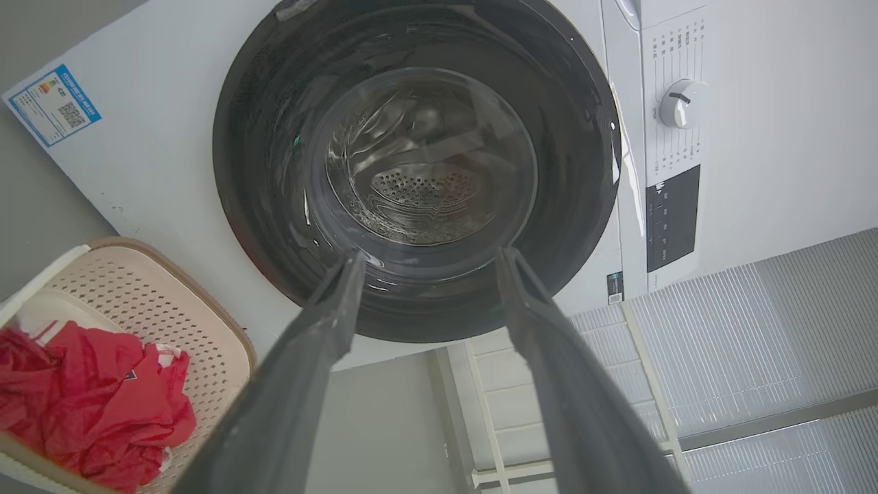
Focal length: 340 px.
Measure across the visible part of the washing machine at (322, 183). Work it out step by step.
Actual size ≈ 88.5 cm
Opposite edges: (76, 183), (701, 183)
Size in pixels = 701 - 76 = 625 px
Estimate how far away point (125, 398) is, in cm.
38.3
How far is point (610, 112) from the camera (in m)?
0.374
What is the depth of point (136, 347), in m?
0.450
